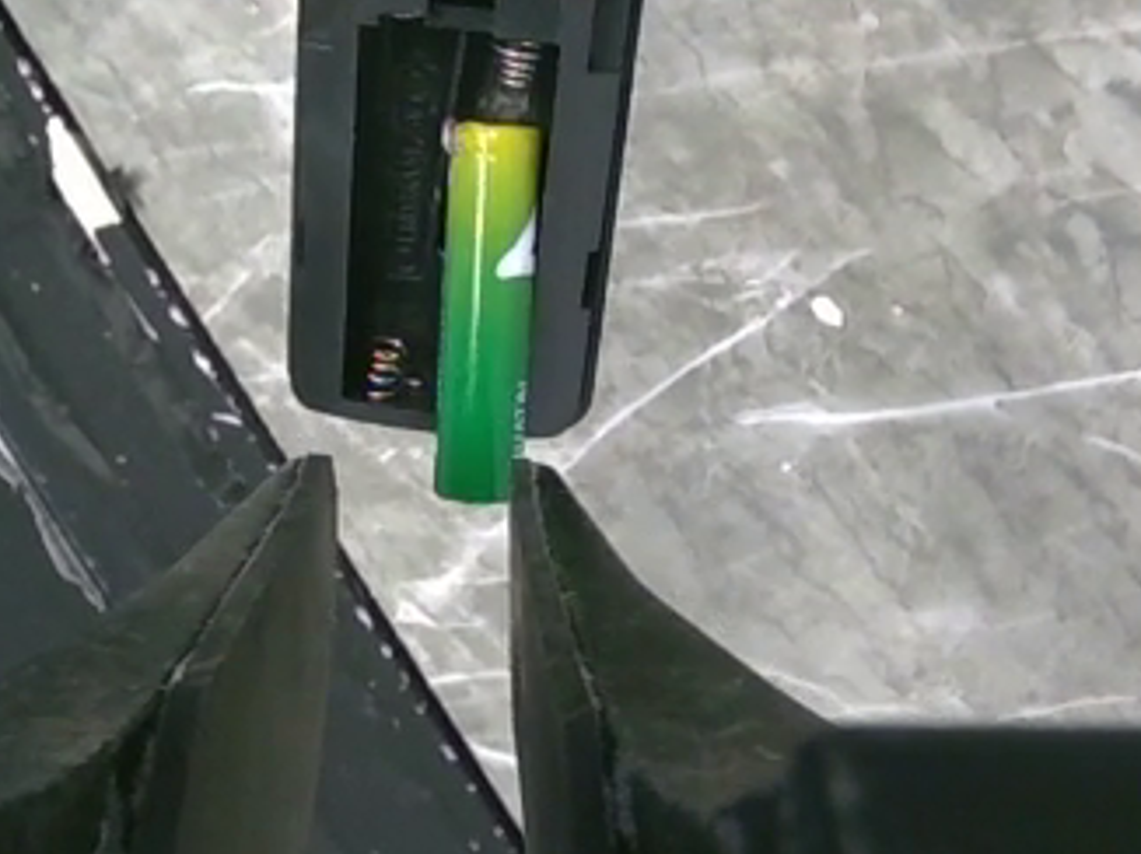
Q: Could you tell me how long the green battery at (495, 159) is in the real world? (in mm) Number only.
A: 43
